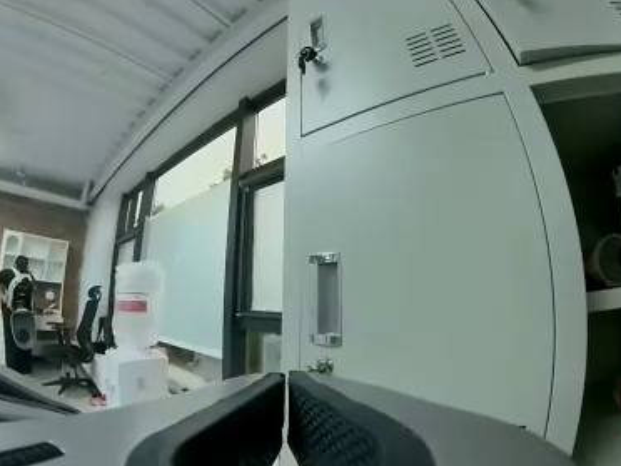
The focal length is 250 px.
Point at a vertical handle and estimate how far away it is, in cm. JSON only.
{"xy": [328, 263], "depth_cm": 29.4}
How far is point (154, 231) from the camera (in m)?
2.533
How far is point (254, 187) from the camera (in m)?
1.532
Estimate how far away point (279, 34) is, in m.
1.270
